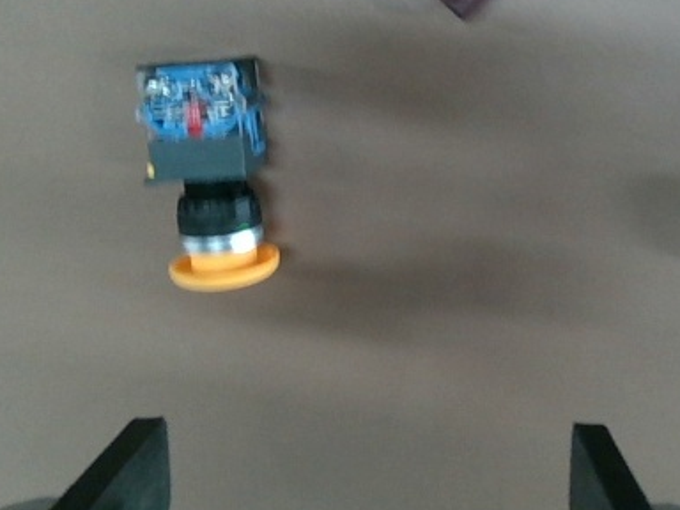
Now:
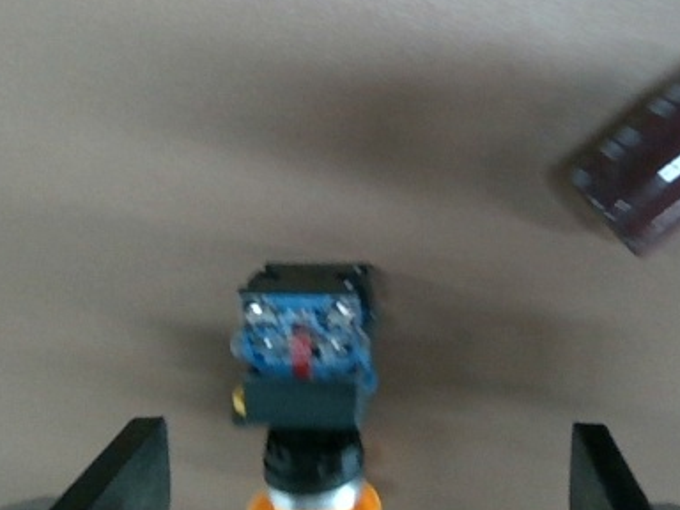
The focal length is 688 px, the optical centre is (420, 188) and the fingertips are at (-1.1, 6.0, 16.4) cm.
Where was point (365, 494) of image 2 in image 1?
[265, 245]
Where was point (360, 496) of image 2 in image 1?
[259, 244]
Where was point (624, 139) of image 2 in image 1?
out of view
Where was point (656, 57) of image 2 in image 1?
out of view
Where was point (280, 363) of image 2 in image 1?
[177, 127]
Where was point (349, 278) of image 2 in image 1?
[234, 61]
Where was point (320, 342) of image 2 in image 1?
[207, 106]
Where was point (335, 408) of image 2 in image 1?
[224, 160]
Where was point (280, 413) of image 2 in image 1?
[180, 168]
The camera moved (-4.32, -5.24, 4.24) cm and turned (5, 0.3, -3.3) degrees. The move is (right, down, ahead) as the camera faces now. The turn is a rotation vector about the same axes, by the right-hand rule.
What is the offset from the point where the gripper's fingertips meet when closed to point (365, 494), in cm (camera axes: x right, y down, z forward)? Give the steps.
Match in image 1: (265, 245)
Lens distortion: small
Corrected for the turn = (265, 245) rotated by (-5, -0.3, 3.3) degrees = (255, 297)
Disparity in y = 297 - 494 = -197 px
Pixels from centre = 297 - 188 = 109 px
Depth = (focal length * move down - pixels from centre * move ahead) / disparity = (688 * (-5.24) - 109 * 4.24) / (-197) = (-3605.12 - 462.16) / (-197) = -4067.28 / (-197) = 20.6 cm
Right of the camera = (x - centre x) * depth / focal length = (365 - 420) * 20.6 / 688 = -1.6 cm
Down from the camera = (y - centre y) * depth / focal length = (494 - 188) * 20.6 / 688 = 9.2 cm
Offset = (right, down, depth) - fingertips = (-1.6, 9.2, 20.6) - (-1.1, 6.0, 16.4) = (-0.5, 3.2, 4.2) cm
Between the fingers? no
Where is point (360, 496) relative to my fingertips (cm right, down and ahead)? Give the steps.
Match in image 1: (259, 244)
Lens distortion: small
Corrected for the turn = (259, 244) rotated by (-5, -0.3, 3.3) degrees = (249, 295)
Disparity in y = 295 - 496 = -201 px
Pixels from centre = 295 - 188 = 107 px
Depth = (focal length * move down - pixels from centre * move ahead) / disparity = (688 * (-5.24) - 107 * 4.24) / (-201) = (-3605.12 - 453.68) / (-201) = -4058.8 / (-201) = 20.2 cm
Right of the camera = (x - centre x) * depth / focal length = (360 - 420) * 20.2 / 688 = -1.8 cm
Down from the camera = (y - centre y) * depth / focal length = (496 - 188) * 20.2 / 688 = 9.0 cm
Offset = (right, down, depth) - fingertips = (-1.8, 9.0, 20.2) - (-1.1, 6.0, 16.4) = (-0.7, 3.0, 3.8) cm
Between the fingers? no
